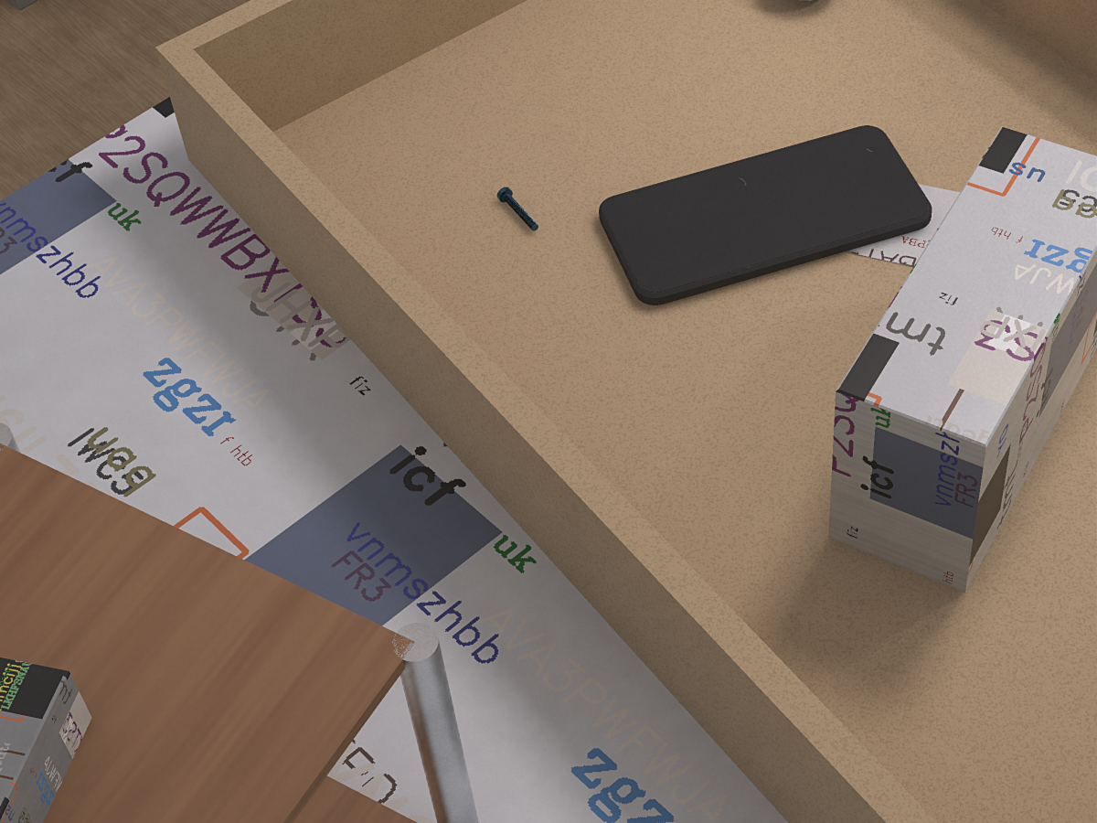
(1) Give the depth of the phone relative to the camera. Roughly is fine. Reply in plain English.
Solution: The camera is separated from the phone by 962 mm.
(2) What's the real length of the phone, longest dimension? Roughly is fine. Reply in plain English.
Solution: In the real world, the longest dimension of the phone is about 150 mm.
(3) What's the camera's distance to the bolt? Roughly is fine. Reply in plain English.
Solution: The distance between the lens and the bolt is 988 mm.
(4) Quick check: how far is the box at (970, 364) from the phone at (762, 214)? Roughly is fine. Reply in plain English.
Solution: The box at (970, 364) and the phone at (762, 214) sit about 208 mm from each other.
